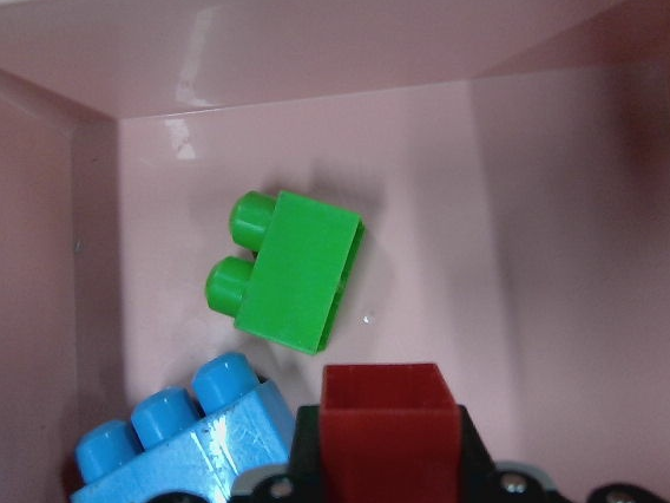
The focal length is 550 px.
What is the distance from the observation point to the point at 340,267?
0.771 feet

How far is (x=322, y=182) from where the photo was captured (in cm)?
27.4

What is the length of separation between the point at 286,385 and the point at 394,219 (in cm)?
9.7

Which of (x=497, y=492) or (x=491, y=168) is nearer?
(x=497, y=492)

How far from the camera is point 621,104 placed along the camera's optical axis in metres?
0.262

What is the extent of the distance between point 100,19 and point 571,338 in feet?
0.788

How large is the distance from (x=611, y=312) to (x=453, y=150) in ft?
0.348

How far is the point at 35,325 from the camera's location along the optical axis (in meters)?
0.254

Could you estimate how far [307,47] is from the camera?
0.232 m

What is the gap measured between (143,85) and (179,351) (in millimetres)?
129

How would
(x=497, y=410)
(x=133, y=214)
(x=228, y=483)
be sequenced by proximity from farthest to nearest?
(x=133, y=214) → (x=497, y=410) → (x=228, y=483)

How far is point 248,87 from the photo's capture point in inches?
10.38

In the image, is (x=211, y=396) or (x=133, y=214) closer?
(x=211, y=396)

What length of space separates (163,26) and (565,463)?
254 mm

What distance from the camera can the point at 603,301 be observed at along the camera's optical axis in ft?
0.838

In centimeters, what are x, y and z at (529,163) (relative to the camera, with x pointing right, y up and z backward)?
(9.4, 4.3, -26.4)

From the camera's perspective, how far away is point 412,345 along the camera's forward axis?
26.3 cm

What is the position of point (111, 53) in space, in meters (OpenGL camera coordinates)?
(-0.092, 0.082, -0.226)

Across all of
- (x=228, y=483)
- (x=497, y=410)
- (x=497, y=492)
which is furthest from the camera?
(x=497, y=410)

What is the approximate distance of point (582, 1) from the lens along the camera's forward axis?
0.211m

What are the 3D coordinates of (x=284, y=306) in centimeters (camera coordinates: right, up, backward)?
(-2.1, -2.4, -23.6)

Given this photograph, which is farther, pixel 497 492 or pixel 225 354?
pixel 225 354

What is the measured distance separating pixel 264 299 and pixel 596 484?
17.2 centimetres
